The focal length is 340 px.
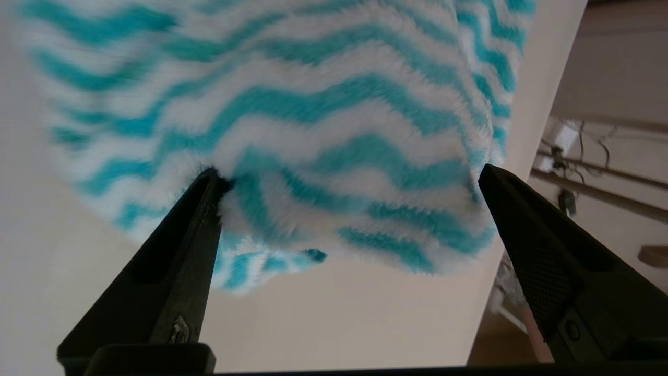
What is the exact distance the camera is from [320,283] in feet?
0.750

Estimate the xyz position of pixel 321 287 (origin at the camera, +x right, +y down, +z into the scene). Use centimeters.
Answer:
(-1.1, 6.7, 23.0)

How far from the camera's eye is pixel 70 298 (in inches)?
7.41

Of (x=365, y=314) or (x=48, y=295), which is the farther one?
(x=365, y=314)

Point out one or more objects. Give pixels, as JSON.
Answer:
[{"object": "towel", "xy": [313, 120]}]

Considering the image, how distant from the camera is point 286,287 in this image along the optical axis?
0.222m

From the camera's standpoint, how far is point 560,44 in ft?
0.724

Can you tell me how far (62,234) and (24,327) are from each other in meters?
0.062

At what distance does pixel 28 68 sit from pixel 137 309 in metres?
0.148

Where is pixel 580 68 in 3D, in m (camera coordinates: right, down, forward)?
(0.367, -0.181, 0.504)

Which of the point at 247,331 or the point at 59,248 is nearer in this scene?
the point at 59,248

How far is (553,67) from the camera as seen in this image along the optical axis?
22.5 centimetres

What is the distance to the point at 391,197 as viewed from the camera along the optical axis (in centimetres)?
11.6

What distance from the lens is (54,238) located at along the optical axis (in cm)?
17.5

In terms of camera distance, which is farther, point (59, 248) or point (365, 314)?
point (365, 314)

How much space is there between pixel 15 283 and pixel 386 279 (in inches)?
8.59

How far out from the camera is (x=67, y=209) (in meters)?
0.172

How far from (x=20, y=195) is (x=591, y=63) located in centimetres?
64.5
